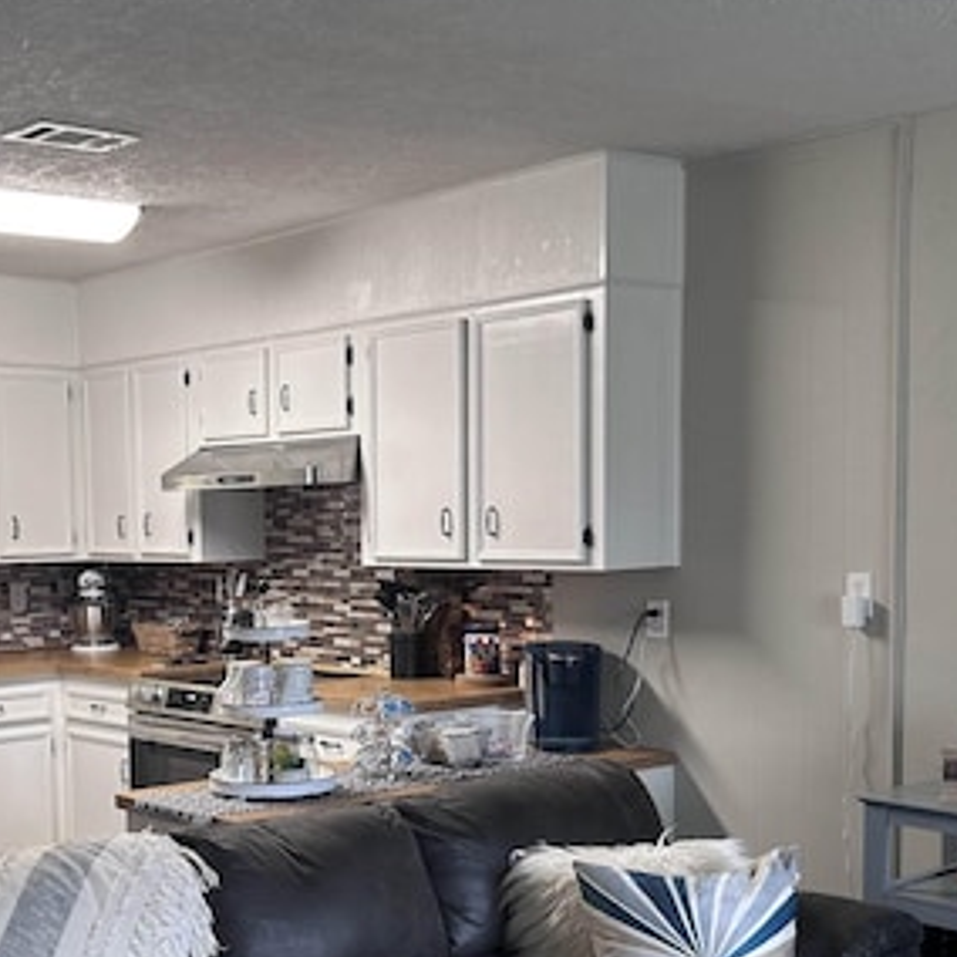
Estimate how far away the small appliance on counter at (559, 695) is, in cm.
484.8
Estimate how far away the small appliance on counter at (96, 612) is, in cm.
685.5
